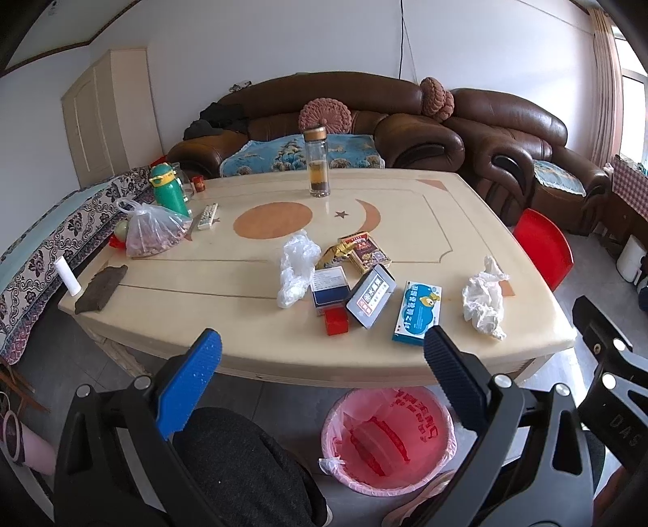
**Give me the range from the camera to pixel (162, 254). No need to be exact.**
0.55m

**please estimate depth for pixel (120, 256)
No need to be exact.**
0.56m

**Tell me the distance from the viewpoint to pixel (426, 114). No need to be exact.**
1.54m

